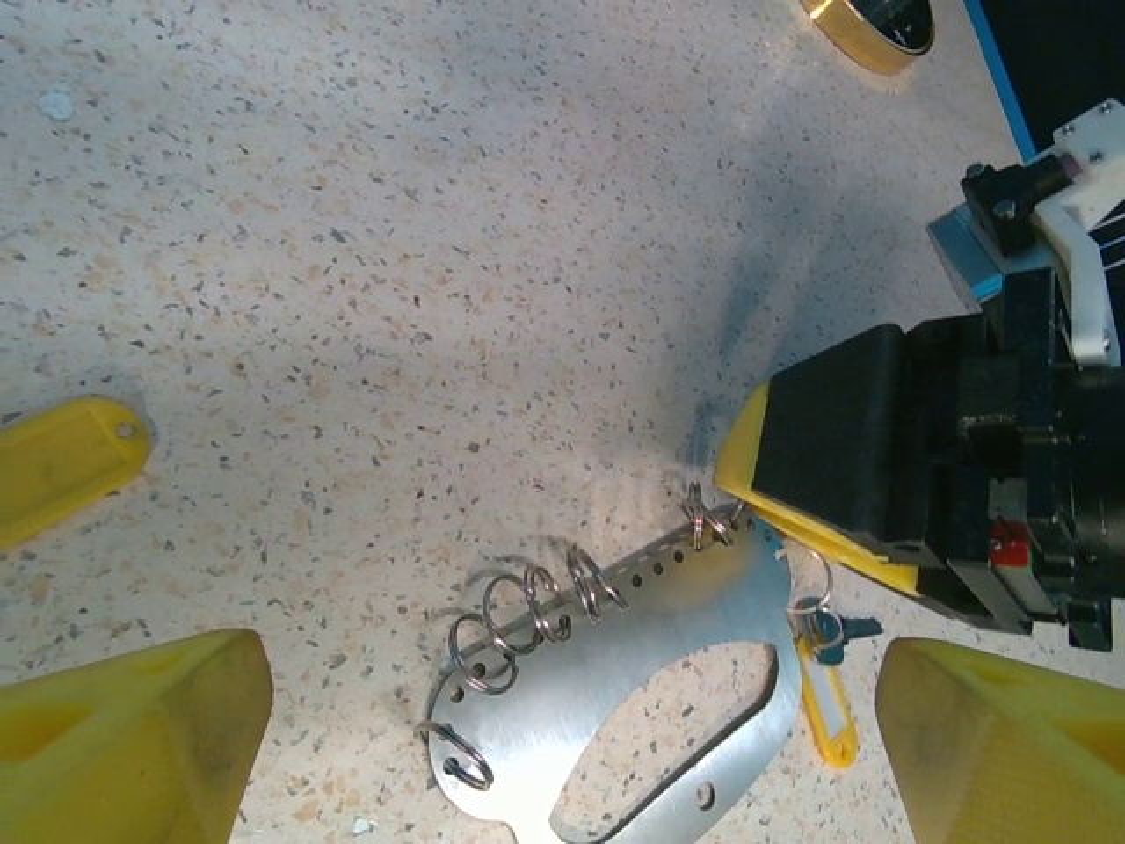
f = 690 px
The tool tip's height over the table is 0.10 m.
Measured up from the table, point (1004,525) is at 0.11 m.
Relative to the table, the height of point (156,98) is 0.00 m.
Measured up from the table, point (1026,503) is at 0.12 m.
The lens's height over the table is 0.18 m.
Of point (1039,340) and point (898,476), point (898,476) is lower.
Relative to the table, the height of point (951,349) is 0.10 m.
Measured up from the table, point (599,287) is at 0.00 m.
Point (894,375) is 0.09 m above the table.
